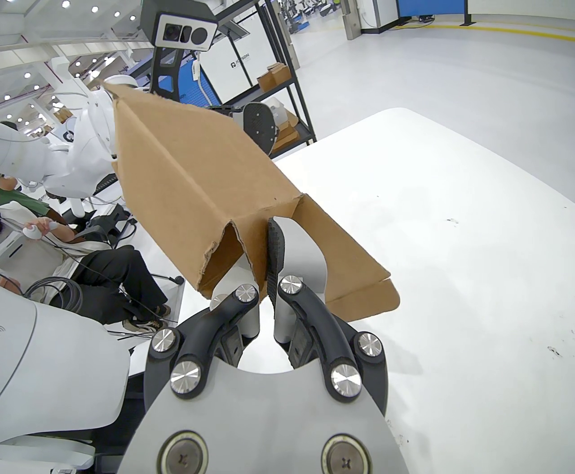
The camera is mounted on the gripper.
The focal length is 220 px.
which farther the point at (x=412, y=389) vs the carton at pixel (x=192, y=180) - The point at (x=412, y=389)
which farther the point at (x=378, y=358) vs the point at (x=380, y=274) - The point at (x=380, y=274)
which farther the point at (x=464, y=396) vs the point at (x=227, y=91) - The point at (x=227, y=91)
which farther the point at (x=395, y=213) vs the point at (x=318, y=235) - The point at (x=395, y=213)
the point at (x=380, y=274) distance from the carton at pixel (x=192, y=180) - 5.1 inches
